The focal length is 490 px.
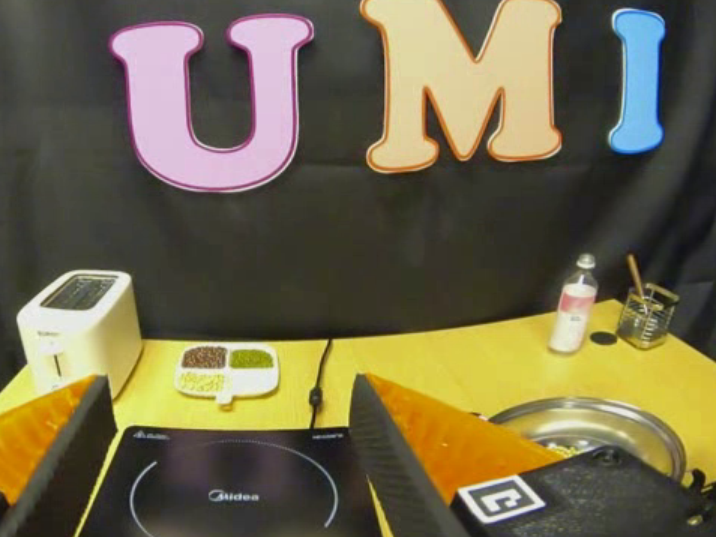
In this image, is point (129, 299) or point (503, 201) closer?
point (129, 299)

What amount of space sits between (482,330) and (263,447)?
1.744ft

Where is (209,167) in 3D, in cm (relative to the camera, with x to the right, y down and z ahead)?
(-23.4, -18.1, 71.6)

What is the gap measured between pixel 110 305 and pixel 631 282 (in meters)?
1.01

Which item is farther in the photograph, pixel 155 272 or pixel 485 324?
pixel 485 324

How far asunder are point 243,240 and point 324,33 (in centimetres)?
40.3

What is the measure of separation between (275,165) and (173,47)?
27.0 centimetres

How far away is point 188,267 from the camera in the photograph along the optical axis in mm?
787

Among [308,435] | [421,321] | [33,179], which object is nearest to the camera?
[308,435]

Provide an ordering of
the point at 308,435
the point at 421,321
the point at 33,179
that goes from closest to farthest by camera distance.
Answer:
1. the point at 308,435
2. the point at 33,179
3. the point at 421,321

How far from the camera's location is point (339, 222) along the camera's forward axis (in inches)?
30.79

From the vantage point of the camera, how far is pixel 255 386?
2.321 ft

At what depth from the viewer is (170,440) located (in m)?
0.52

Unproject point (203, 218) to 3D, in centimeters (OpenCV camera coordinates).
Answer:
(-25.4, -9.1, 75.6)

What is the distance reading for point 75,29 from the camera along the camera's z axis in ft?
1.89

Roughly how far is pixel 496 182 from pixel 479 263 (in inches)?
6.48

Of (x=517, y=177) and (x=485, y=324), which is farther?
(x=485, y=324)

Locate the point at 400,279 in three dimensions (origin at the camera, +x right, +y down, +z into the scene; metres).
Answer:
(0.074, 0.024, 0.839)

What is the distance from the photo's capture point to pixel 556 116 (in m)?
0.74

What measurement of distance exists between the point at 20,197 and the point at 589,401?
925 mm

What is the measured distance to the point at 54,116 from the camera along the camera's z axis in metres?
0.63

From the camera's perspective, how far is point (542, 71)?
697 mm

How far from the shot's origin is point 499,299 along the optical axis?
89.9 centimetres
